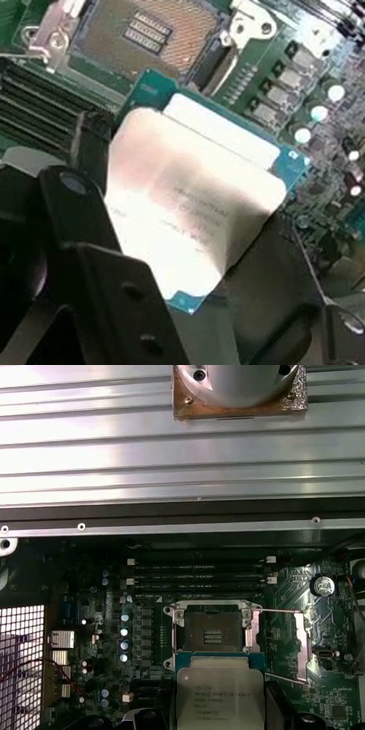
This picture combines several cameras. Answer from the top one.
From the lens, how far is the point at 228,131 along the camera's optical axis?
15.6cm

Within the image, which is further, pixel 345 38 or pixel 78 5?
pixel 345 38

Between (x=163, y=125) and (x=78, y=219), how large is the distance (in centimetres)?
4.8

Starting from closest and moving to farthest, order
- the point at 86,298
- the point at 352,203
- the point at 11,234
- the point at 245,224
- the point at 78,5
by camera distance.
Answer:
the point at 86,298 < the point at 11,234 < the point at 245,224 < the point at 78,5 < the point at 352,203

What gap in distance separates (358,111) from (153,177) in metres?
0.202

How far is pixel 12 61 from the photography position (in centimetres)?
29.6

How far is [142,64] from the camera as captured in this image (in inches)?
11.81

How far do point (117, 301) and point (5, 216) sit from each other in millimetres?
33

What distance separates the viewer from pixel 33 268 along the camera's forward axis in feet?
0.351

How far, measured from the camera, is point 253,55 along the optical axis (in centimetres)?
30.4

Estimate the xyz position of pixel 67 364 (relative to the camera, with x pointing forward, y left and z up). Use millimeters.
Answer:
(79, 15, -24)

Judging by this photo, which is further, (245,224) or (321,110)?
(321,110)

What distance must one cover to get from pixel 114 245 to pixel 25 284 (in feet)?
0.065

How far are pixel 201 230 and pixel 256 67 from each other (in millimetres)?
170

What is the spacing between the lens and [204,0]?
28.8 cm

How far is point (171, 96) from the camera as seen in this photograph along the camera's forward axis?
0.153 m

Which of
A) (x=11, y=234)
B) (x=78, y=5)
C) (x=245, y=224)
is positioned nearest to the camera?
(x=11, y=234)

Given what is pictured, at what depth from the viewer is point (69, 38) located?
288 millimetres

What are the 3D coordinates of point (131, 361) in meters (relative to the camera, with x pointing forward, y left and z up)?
(0.073, 0.006, -0.022)

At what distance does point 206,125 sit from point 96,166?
33 millimetres

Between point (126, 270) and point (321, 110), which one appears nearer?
point (126, 270)

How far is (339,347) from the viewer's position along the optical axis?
0.370 ft

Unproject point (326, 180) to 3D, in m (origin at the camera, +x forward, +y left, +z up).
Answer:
(0.341, -0.077, 0.001)
